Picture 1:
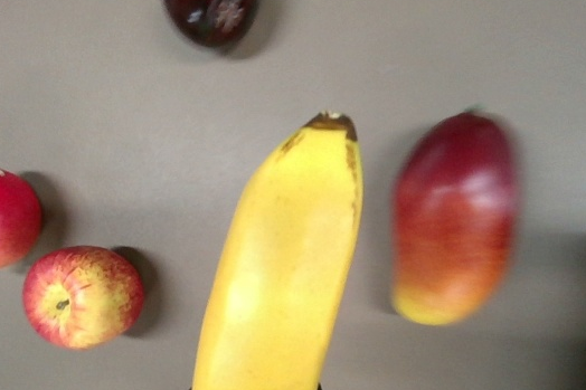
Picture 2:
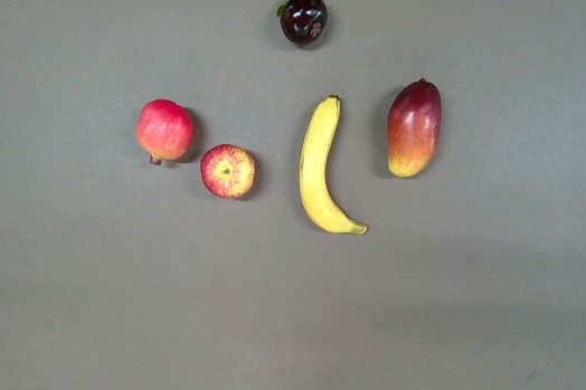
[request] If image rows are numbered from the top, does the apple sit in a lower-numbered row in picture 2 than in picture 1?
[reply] Yes.
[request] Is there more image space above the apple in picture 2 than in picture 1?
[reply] No.
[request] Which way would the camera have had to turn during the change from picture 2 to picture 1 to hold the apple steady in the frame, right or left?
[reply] Left.
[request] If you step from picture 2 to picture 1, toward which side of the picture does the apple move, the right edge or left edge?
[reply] Left edge.
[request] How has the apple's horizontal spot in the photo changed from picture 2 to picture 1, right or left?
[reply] Left.
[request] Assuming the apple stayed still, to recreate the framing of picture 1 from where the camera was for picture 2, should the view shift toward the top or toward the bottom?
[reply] Toward the top.
